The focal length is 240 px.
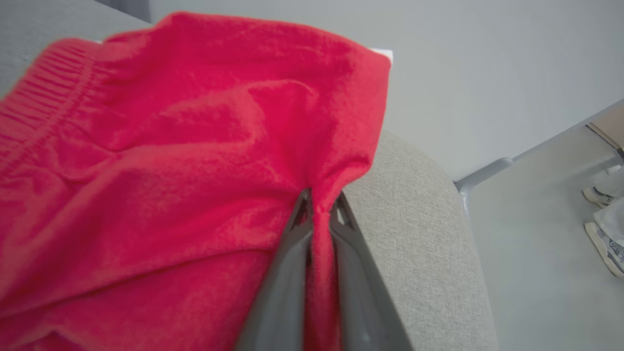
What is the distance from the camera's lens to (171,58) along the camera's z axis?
170mm

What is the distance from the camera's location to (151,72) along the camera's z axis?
17.3 cm

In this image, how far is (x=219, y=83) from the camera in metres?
0.171

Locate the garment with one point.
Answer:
(170, 161)

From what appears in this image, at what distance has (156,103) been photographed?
6.70 inches

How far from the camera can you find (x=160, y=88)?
0.564 feet

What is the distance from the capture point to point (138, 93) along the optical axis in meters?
0.172

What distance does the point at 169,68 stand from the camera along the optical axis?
0.561 ft
